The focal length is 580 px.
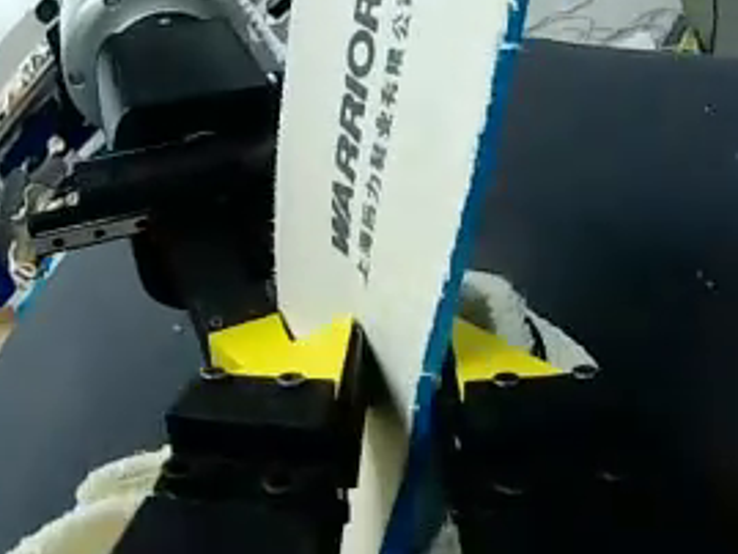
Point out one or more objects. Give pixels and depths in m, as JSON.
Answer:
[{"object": "insole", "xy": [399, 72], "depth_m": 0.095}]

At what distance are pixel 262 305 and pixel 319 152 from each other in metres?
0.05

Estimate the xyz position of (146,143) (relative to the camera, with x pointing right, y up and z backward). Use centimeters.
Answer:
(-7.5, 4.1, -18.1)

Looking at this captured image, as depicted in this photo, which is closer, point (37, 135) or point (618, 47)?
point (618, 47)

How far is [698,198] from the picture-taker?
18.2cm

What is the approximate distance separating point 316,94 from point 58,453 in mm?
384

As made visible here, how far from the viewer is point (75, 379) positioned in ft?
1.38

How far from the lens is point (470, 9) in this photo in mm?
79

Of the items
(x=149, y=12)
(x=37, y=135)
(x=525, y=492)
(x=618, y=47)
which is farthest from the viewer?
(x=37, y=135)

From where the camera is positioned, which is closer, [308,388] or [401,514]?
[308,388]

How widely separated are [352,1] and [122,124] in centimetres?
10.7

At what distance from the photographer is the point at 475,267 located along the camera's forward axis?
0.777 ft

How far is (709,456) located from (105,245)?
0.53m

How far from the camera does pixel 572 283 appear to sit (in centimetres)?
20.3

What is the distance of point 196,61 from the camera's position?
0.630ft

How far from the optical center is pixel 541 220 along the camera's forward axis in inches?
8.92

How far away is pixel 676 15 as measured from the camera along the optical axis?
1.21 m

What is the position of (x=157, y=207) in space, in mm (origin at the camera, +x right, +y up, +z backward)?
(-66, 19, -173)
